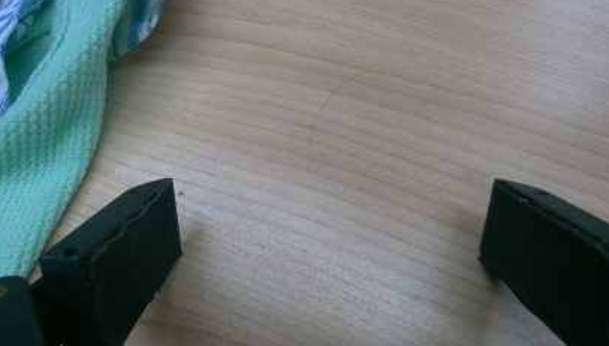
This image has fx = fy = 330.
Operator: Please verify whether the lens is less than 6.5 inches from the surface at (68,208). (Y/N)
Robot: Y
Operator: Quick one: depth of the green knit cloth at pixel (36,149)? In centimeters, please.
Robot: 10.0 centimeters
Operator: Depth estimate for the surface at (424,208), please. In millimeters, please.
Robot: 100 millimeters
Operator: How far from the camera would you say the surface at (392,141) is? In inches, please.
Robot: 4.4 inches
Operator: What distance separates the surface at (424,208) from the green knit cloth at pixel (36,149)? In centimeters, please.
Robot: 12.3 centimeters
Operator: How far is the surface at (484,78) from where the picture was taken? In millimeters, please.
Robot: 124 millimeters
